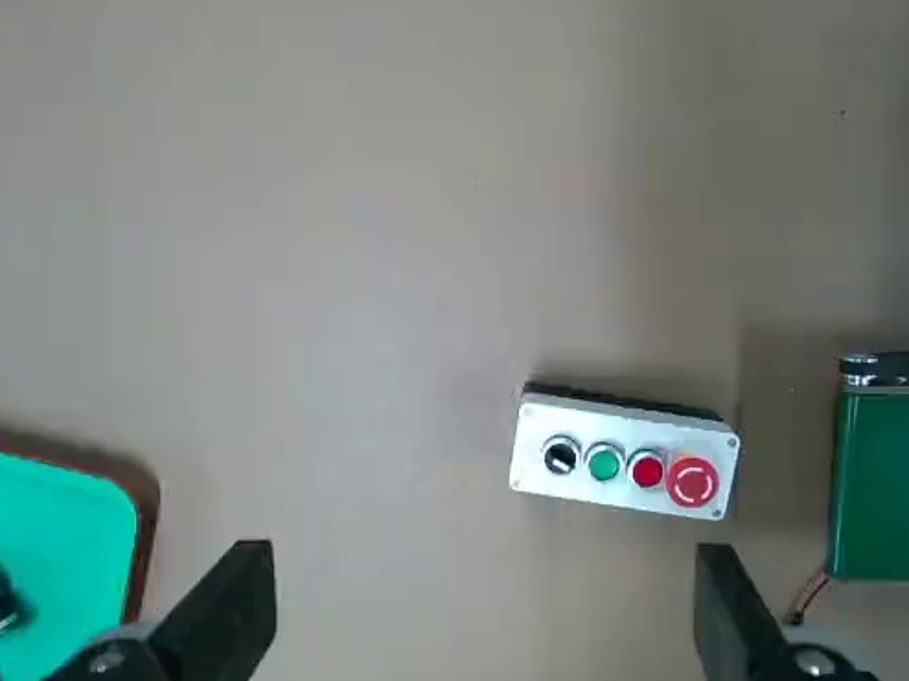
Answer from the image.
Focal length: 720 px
Prompt: To push the round red button at [694, 483] off the nearer of the photo's left and right edges, which side of it do I poke, left or right?
Response: left

Prompt: Suppose two grippers wait at opposite side edges of the image. Which one, left or right, has the shorter reach to the round red button at [694, 483]?
Response: right

